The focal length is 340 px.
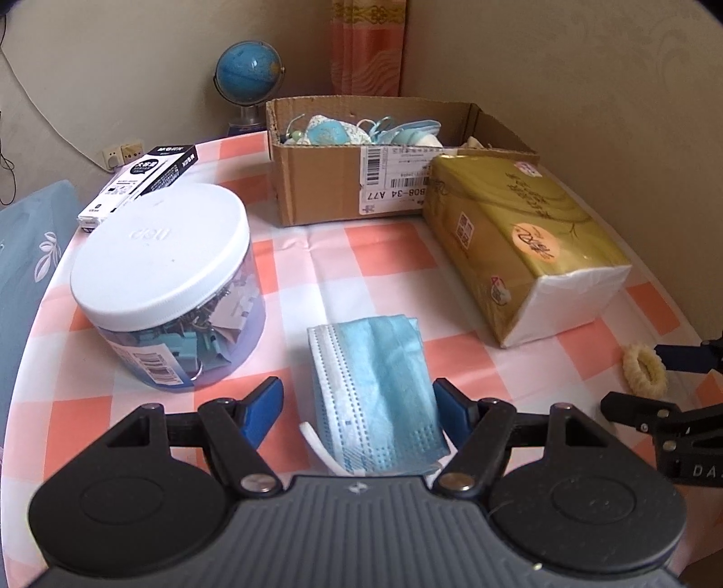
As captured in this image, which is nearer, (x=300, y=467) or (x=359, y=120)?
(x=300, y=467)

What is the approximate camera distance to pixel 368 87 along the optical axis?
27.88 inches

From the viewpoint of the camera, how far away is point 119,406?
0.490 ft

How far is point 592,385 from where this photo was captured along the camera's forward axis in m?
0.169

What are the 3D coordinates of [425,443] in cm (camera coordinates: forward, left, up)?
(11.9, -2.6, -5.4)

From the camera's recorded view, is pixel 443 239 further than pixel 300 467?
Yes

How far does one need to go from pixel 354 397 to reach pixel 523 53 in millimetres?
514

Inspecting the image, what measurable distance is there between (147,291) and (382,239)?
0.568 ft

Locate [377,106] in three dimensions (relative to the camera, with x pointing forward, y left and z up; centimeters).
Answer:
(30.8, -2.0, 20.5)

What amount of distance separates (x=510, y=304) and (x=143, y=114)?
128.0 centimetres

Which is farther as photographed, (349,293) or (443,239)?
(443,239)

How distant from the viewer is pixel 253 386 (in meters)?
0.165

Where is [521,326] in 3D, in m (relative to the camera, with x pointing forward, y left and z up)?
(0.170, -0.090, -0.012)

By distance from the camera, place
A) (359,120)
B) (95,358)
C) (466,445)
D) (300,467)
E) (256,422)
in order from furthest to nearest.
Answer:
(359,120) → (95,358) → (300,467) → (256,422) → (466,445)

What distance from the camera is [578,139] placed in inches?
12.45

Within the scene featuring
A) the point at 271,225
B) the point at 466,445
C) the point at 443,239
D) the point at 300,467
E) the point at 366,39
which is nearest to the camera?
the point at 466,445

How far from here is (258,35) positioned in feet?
2.670

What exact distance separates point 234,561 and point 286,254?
21.1 cm

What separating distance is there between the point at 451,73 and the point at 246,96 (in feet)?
2.036

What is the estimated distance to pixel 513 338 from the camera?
0.583 feet

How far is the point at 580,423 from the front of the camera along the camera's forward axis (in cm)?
7.7

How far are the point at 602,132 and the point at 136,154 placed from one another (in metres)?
1.354

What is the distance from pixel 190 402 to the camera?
0.517ft
